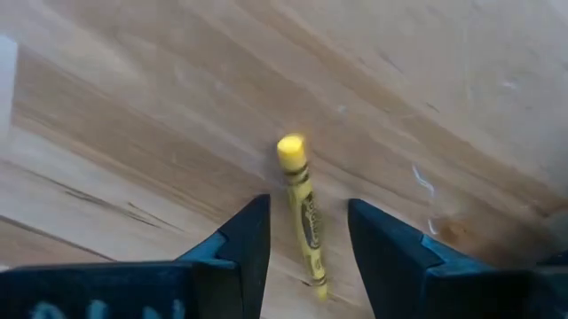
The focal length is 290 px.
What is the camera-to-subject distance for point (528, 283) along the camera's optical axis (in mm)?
38

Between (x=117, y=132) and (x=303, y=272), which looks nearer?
(x=117, y=132)

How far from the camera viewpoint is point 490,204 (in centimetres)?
10.5

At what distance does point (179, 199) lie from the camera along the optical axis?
0.111 meters

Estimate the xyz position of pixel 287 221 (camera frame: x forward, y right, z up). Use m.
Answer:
(0.115, -0.001, -0.024)

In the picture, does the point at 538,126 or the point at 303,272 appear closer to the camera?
the point at 538,126

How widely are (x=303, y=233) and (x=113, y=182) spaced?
75 mm

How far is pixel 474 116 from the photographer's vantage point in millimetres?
85

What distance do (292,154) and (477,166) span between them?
0.062 metres

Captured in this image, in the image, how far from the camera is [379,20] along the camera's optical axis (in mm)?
71

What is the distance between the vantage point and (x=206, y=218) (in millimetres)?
116

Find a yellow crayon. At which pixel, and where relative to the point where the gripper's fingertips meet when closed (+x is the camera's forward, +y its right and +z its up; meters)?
[302, 221], offset (0.001, -0.006, -0.005)

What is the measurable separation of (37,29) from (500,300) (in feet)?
0.388

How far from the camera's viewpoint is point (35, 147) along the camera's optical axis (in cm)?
9.9

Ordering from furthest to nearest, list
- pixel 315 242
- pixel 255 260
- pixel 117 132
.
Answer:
pixel 315 242, pixel 117 132, pixel 255 260

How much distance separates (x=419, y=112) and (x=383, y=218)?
33 mm

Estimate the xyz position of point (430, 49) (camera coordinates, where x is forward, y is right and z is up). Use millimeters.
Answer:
(75, 37, 29)

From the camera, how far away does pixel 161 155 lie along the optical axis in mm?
99
